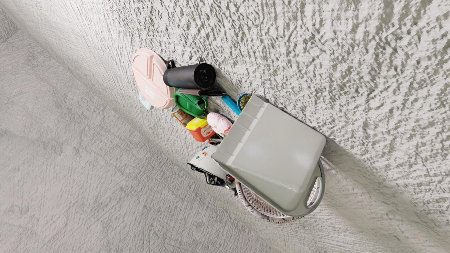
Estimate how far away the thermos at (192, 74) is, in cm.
94.9
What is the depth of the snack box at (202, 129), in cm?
120.2
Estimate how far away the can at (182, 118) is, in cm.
135.0
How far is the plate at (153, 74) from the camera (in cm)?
114.1
